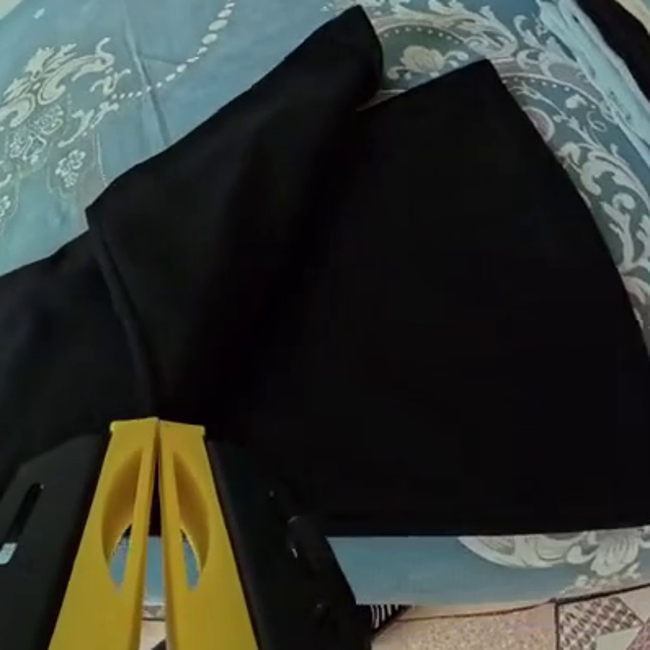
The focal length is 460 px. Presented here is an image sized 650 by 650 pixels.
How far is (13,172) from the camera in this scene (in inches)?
19.79

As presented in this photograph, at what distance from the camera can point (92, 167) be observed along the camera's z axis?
45.3 centimetres

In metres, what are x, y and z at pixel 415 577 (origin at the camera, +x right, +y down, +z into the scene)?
(0.065, 0.147, 0.257)

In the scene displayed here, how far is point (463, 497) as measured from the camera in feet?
0.838

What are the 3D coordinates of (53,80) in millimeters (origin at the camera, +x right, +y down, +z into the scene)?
(-354, -383, 557)

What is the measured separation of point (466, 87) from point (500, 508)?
0.317m

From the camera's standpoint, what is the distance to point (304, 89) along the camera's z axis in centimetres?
35.7

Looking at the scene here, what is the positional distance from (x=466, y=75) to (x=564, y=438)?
0.955 ft

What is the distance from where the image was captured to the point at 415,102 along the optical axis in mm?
369

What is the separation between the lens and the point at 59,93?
540mm

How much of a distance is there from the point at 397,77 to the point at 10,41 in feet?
2.485

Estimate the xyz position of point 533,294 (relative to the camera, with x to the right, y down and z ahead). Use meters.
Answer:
(0.133, -0.024, 0.291)

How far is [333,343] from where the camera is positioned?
0.302 metres

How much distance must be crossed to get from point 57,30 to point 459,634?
147.8 centimetres

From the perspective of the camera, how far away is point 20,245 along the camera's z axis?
0.442 metres

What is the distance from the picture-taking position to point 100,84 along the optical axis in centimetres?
51.5
